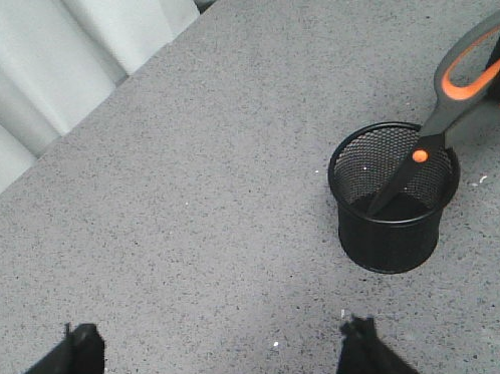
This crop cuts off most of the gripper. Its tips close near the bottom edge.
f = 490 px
Question: need to line the fingers up with the scissors, which way, left or right?
Answer: right

Question: Guess how far the scissors is from the lens. Use cm. No need to be exact.
Answer: 31 centimetres

Question: What vertical correction in the tool frame aligns the tool tip with the scissors in cm? No need to be exact.
Answer: up 3 centimetres

